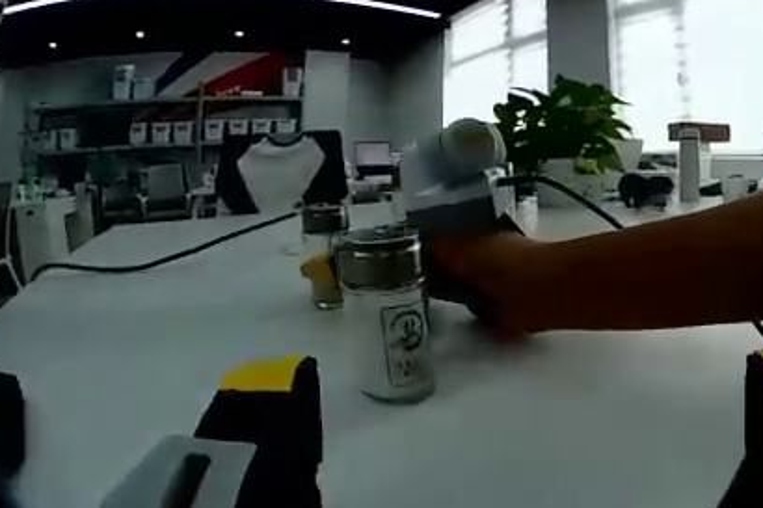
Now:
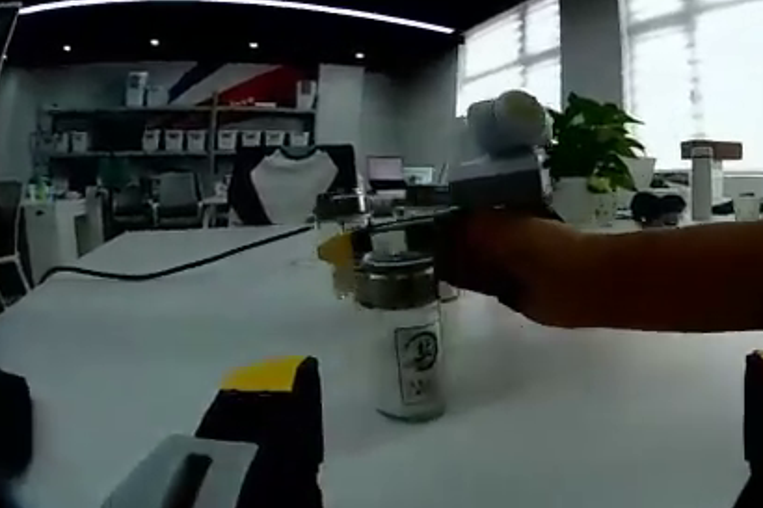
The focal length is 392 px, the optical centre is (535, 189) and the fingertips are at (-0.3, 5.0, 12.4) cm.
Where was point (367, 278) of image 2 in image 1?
[352, 256]
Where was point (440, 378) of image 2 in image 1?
[427, 358]
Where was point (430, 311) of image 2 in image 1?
[415, 289]
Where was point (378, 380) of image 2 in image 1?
[365, 361]
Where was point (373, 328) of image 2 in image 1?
[358, 308]
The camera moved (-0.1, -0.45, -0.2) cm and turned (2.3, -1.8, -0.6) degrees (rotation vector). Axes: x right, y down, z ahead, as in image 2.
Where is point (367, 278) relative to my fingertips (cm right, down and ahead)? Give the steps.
Same point in image 1: (352, 256)
Lens distortion: too large to triangulate
Depth ≈ 16.9 cm
Right of the camera ≈ -7.9 cm
Down from the camera ≈ 4.2 cm
Offset = (right, down, depth) − fingertips = (-7.9, 4.2, 16.9) − (-0.3, 5.0, 12.4) = (-7.6, -0.8, 4.5) cm
Between the fingers? no
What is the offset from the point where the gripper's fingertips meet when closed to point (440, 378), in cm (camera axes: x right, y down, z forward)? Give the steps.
Same point in image 1: (427, 358)
Lens distortion: too large to triangulate
Depth ≈ 18.1 cm
Right of the camera ≈ -4.9 cm
Down from the camera ≈ 9.7 cm
Offset = (right, down, depth) − fingertips = (-4.9, 9.7, 18.1) − (-0.3, 5.0, 12.4) = (-4.6, 4.7, 5.7) cm
Between the fingers? no
